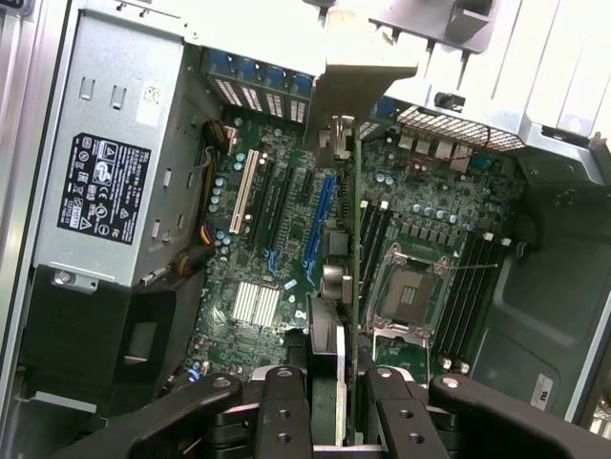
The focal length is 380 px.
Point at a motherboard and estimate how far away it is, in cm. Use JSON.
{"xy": [435, 219], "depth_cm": 39.9}
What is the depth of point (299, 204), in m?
0.393
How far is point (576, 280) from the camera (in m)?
0.304
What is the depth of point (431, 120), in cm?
32.0
